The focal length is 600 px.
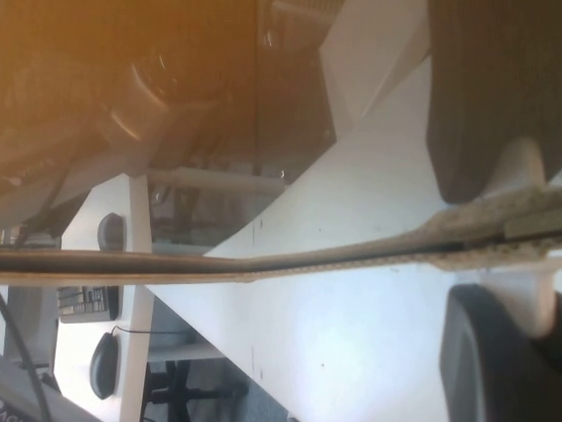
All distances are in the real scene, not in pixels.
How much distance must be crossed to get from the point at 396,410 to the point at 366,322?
5.9 cm

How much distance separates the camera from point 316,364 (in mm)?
448

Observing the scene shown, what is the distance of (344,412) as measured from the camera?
1.368 ft

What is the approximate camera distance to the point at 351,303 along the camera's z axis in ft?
1.37

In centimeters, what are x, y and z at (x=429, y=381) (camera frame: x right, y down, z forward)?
(8.7, 10.0, 35.2)

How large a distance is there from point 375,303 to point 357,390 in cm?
6.2

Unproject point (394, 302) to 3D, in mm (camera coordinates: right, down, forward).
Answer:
(72, 58, 382)

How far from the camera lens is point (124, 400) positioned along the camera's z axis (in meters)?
0.85

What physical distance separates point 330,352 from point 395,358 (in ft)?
0.23

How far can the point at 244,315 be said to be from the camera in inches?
21.71

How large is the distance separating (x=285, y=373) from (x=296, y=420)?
1.45 inches

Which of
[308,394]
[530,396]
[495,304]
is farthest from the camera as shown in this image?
[308,394]

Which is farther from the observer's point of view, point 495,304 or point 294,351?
point 294,351

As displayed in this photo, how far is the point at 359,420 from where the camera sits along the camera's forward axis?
40.3 cm

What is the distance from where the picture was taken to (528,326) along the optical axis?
9.9 cm

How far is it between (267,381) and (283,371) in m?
0.03

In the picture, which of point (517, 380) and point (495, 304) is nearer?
point (517, 380)

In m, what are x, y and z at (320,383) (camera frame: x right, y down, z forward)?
(0.029, 0.128, 0.443)

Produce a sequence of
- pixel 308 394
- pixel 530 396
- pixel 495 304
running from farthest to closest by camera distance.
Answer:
pixel 308 394 → pixel 495 304 → pixel 530 396

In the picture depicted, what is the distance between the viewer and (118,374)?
0.87 m

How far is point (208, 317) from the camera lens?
620 millimetres

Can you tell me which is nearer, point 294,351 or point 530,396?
point 530,396
